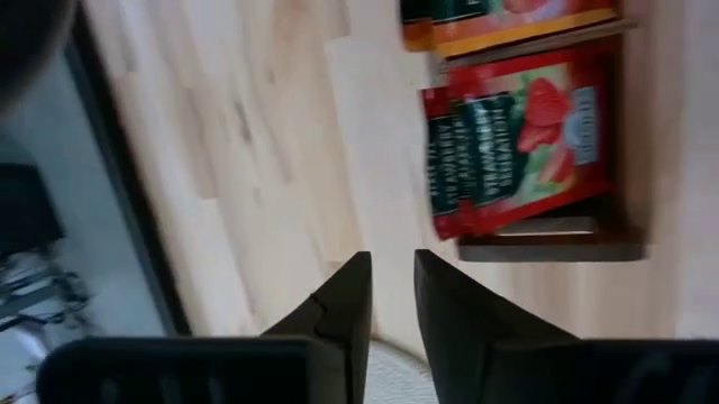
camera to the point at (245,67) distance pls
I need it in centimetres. Looks like 25.6 centimetres.
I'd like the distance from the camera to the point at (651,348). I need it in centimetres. That's 3.5 centimetres.
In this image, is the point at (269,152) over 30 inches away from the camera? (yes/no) No.
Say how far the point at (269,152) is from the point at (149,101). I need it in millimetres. approx 129 millimetres
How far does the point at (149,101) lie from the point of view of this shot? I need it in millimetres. The depth is 309 millimetres.
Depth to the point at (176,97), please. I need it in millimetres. 294 millimetres.
